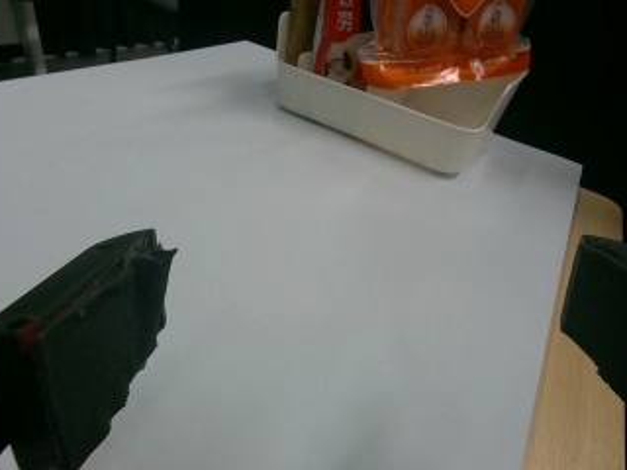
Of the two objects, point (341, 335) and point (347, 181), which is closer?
point (341, 335)

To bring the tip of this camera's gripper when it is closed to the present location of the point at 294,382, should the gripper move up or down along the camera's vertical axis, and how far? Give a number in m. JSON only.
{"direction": "down", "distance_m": 0.062}

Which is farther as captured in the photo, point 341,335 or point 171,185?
point 171,185

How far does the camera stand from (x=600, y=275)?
0.070 m

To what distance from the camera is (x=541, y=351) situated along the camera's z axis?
244mm

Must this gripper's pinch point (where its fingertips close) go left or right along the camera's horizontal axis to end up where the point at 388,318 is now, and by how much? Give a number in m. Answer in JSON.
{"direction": "right", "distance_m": 0.031}

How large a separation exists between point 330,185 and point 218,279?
143 mm

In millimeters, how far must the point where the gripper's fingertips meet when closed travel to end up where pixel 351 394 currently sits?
110

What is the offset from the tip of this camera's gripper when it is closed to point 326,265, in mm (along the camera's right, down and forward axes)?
(-4, 12, 158)

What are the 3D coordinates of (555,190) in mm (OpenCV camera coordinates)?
(247, -45, 427)

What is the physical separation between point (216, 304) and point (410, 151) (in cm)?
25.2

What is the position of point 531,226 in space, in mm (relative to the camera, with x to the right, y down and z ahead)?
(188, -8, 360)

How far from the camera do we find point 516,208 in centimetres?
38.0

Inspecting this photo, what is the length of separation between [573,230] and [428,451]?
0.300 meters

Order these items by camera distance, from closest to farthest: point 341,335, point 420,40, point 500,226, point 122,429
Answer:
point 122,429, point 341,335, point 500,226, point 420,40

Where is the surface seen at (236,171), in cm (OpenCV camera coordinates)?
(-6.2, -5.1, 34.4)

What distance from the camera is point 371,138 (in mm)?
416

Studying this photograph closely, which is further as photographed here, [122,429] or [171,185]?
[171,185]

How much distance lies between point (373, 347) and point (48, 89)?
387 millimetres

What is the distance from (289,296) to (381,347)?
0.059 m

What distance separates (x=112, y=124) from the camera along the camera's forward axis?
37.0 centimetres

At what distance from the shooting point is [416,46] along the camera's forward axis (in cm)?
38.1

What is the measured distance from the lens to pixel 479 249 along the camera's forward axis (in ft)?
1.036

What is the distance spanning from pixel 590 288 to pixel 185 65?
536mm

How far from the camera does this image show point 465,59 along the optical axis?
0.383 m

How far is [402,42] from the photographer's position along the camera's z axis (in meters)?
0.380

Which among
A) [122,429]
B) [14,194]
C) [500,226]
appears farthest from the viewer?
[500,226]
